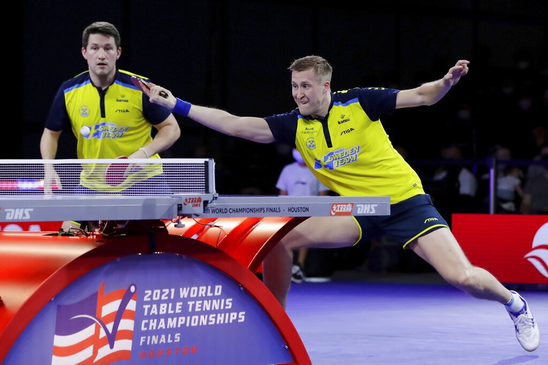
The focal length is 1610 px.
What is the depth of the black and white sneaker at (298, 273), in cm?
2037.5
